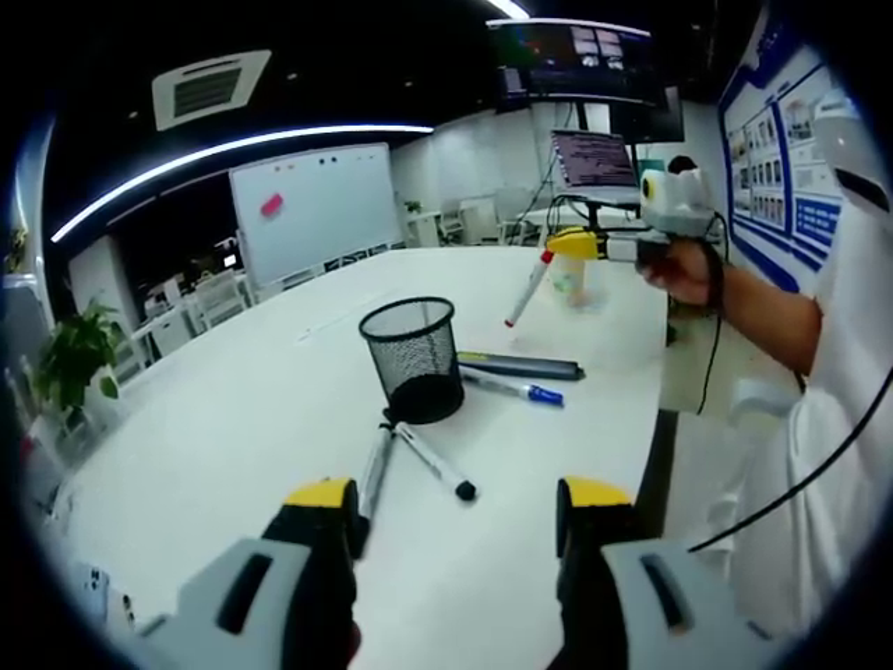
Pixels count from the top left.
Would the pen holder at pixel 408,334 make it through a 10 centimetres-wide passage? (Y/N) Y
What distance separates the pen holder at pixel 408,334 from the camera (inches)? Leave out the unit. 8.9
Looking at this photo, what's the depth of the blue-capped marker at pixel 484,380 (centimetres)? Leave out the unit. 30.7
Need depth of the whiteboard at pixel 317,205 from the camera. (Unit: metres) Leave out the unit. 1.209
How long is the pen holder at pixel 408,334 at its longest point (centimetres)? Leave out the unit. 12.8
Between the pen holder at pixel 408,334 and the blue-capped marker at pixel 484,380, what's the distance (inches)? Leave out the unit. 4.5
